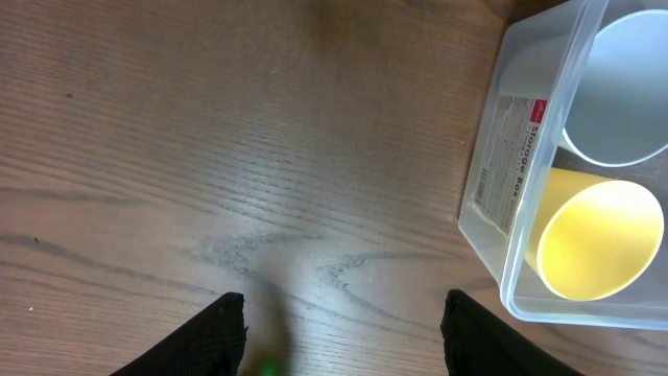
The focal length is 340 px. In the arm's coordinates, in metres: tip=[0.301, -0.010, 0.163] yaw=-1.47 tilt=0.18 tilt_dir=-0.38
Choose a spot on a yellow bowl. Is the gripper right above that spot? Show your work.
Yellow bowl: at (597, 234)
Where the gripper would land: (316, 164)
Error right in the image ≈ 0.184 m
Error up in the image ≈ -0.034 m
Image right, in the arm's axes = (cos(yaw), sin(yaw)) = (cos(-1.47), sin(-1.47)) = (0.101, -0.995)
Image up, in the arm's axes = (-sin(yaw), cos(yaw)) = (0.995, 0.101)
Move = error right · image right + error up · image up = 0.184 · (0.101, -0.995) + (-0.034) · (0.995, 0.101) = (-0.015, -0.187) m
Goal = tip + move = (0.301, -0.010) + (-0.015, -0.187) = (0.286, -0.197) m
Length of the move = √((-0.015)² + (-0.187)²) = 0.188 m
Lined up (within 0.02 m)? 0.188 ≥ 0.02, so no
